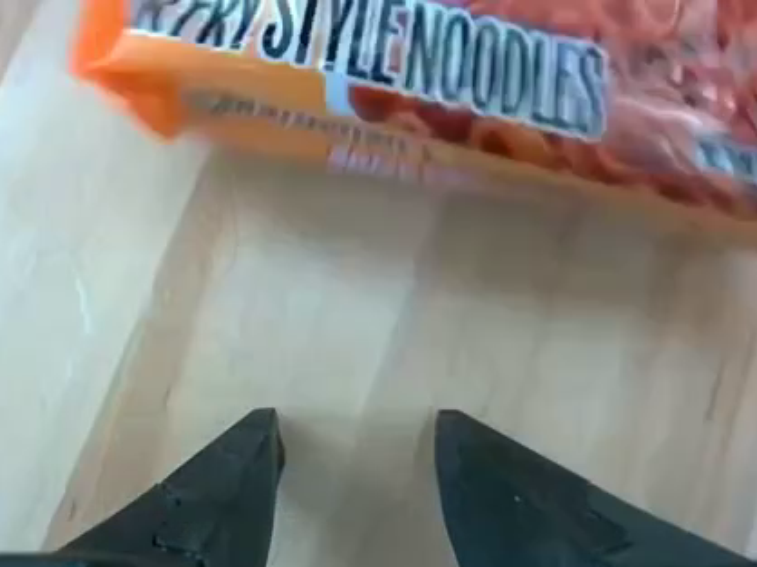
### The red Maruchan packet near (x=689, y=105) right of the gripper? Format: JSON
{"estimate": true}

